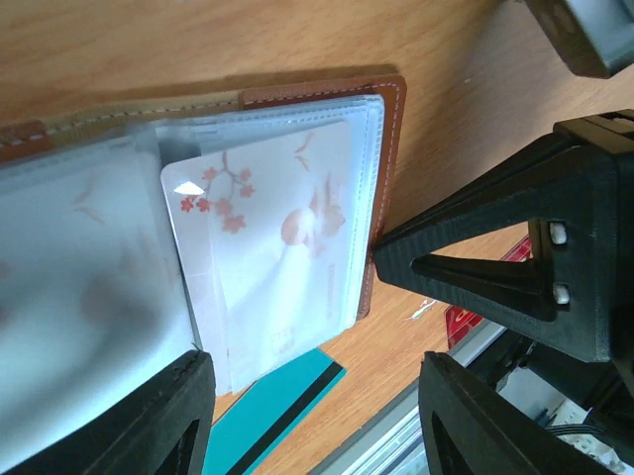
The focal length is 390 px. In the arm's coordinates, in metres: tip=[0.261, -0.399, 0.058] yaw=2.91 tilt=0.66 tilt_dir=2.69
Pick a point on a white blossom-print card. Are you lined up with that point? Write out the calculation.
White blossom-print card: pixel (263, 210)
Where the gripper would land if it went straight down: (251, 296)
Error right in the picture ≈ 0.006 m
Error up in the picture ≈ 0.027 m
Picture right, in the arm's axes = (cos(yaw), sin(yaw)) = (cos(2.91), sin(2.91)) = (-0.973, 0.230)
Picture up, in the arm's axes = (-sin(yaw), cos(yaw)) = (-0.230, -0.973)
Move = error right · picture right + error up · picture up = 0.006 · (-0.973, 0.230) + 0.027 · (-0.230, -0.973) = (-0.012, -0.025) m
Target = tip + move = (0.261, -0.399) + (-0.012, -0.025) = (0.249, -0.424) m
Length of the move = √((-0.012)² + (-0.025)²) = 0.028 m
Lined up (within 0.02 m)? 0.028 ≥ 0.02, so no
